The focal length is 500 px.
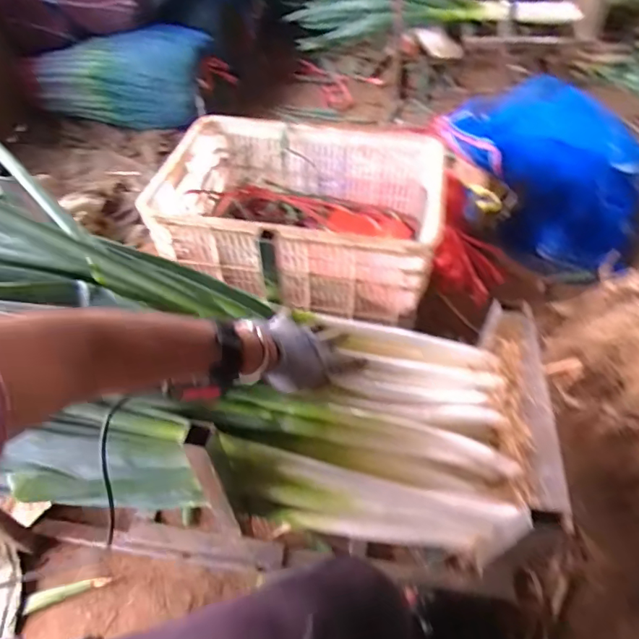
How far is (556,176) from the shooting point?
1.11 meters

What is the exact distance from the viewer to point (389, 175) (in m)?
1.07

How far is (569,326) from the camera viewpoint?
0.87m

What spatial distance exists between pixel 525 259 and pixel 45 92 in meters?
1.61

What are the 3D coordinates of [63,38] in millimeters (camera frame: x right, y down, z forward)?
(-805, -882, 1576)

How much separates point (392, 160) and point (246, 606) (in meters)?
0.87

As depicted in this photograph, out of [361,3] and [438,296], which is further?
[361,3]

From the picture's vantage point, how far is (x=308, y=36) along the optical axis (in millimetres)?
1706

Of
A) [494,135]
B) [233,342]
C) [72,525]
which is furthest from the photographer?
[494,135]

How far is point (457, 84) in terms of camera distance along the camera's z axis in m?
1.75

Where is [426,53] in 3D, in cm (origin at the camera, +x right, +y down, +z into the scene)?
(36.9, -91.9, 173.6)

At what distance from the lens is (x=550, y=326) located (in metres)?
0.95

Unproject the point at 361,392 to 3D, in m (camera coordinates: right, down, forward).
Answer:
(0.051, 0.089, 0.616)

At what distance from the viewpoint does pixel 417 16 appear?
5.543 feet

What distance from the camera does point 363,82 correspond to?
174.6 cm

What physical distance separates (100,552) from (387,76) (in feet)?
5.30

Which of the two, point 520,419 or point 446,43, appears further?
point 446,43

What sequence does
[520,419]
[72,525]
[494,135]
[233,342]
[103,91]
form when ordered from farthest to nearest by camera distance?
[103,91]
[494,135]
[72,525]
[520,419]
[233,342]

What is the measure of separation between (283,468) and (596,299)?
26.19 inches

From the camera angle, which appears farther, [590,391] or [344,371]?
[590,391]

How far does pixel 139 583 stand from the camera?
75.1 cm

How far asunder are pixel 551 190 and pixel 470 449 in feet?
2.48

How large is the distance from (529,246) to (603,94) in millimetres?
912
